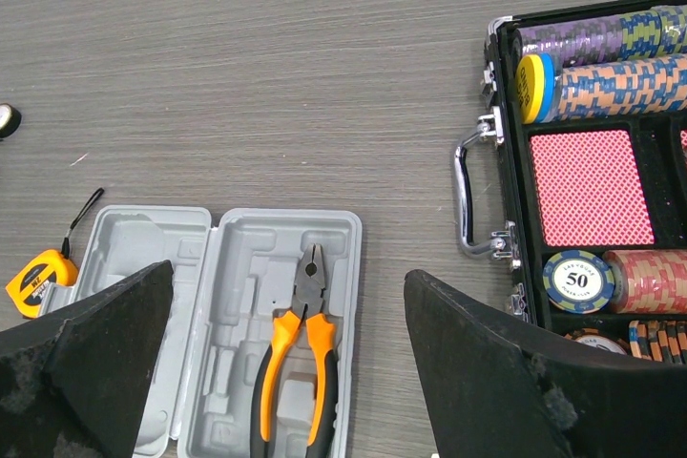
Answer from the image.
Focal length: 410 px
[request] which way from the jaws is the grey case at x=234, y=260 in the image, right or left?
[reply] left
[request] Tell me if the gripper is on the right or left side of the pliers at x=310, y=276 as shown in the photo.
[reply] left
